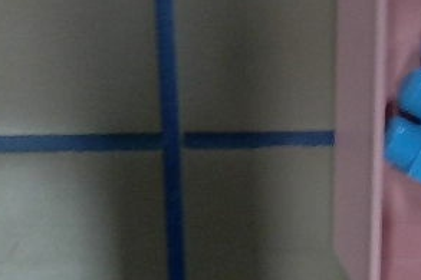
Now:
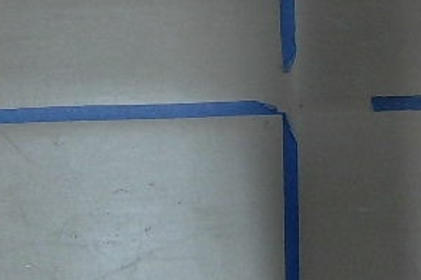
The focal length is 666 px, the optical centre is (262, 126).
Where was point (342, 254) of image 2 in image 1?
out of view
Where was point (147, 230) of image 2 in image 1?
out of view
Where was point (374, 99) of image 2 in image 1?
out of view
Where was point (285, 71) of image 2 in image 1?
out of view
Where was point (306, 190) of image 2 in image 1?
out of view
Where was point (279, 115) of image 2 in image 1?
out of view
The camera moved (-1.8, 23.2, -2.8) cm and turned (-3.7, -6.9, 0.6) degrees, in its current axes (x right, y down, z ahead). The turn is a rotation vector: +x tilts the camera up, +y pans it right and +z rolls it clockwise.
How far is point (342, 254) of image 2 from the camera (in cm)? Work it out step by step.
Match in image 1: out of view, so can't triangulate
Depth ≈ 47.1 cm
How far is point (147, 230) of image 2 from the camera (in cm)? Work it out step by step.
Match in image 1: out of view, so can't triangulate
Depth ≈ 46.5 cm
